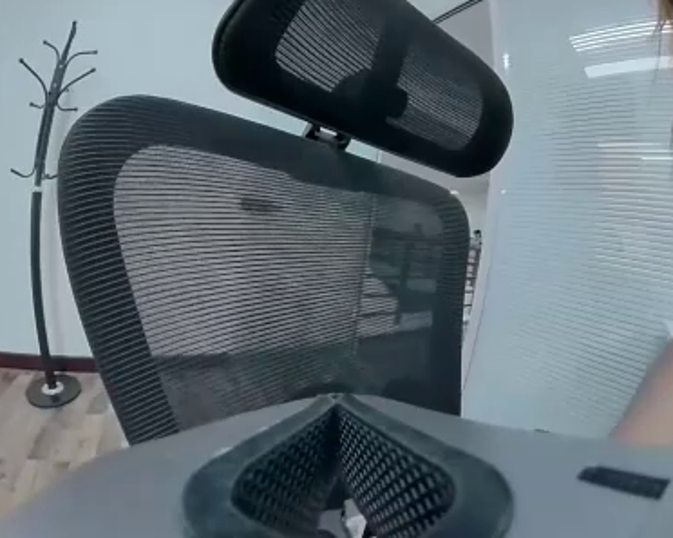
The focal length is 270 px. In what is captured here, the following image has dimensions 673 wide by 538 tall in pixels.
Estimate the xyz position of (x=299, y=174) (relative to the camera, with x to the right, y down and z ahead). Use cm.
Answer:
(-4.1, -10.3, 28.6)

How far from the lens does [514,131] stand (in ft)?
3.201

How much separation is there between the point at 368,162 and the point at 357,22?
0.172m

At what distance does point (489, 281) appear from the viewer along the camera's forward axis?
1.118 meters

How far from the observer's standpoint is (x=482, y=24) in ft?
3.535

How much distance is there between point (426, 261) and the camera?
1.335 feet

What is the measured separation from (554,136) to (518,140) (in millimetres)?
157

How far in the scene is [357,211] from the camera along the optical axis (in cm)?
34.0

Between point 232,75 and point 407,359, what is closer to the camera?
point 232,75

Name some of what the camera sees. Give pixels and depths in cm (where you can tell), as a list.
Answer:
- headrest (364, 51): 22.1 cm
- coat stand (37, 227)

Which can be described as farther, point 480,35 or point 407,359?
point 480,35

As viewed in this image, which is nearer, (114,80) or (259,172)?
(259,172)

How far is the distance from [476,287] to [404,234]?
95.7cm

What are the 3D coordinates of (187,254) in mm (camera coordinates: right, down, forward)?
(-123, -11, 208)

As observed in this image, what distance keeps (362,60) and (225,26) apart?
0.469 ft

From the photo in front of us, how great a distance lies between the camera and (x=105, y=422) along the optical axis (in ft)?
2.977

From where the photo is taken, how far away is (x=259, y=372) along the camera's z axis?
25.3 cm

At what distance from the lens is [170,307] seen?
20.0 cm
